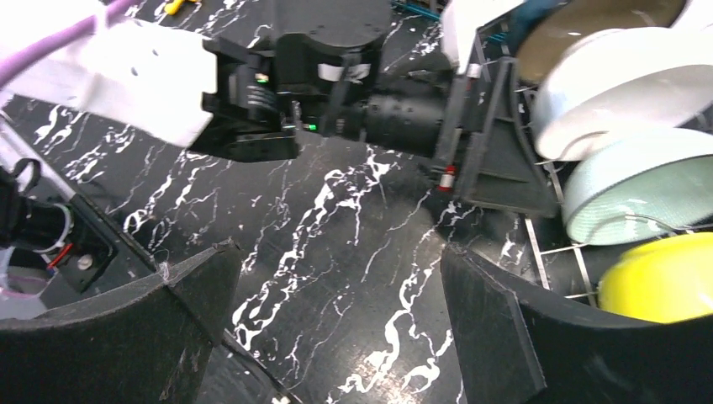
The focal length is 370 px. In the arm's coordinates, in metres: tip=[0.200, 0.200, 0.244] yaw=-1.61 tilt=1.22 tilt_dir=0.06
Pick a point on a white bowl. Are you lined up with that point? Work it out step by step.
White bowl: at (669, 172)
Where the gripper would land if lowered straight down: (408, 297)
Offset right in the image ≈ 0.196 m
Offset up in the image ≈ 0.069 m
Image right, in the arm's axes = (cos(yaw), sin(yaw)) = (cos(-1.61), sin(-1.61)) = (-0.039, -0.999)
Image up, in the arm's axes = (-sin(yaw), cos(yaw)) = (0.999, -0.039)
Move = offset right · image right + offset up · image up = 0.196 · (-0.039, -0.999) + 0.069 · (0.999, -0.039) = (0.061, -0.198) m
Goal = tip + move = (0.200, 0.200) + (0.061, -0.198) = (0.261, 0.002) m
Distance to move = √(0.061² + (-0.198)²) = 0.207 m
Lined up (within 0.02 m)? 0.207 ≥ 0.02, so no
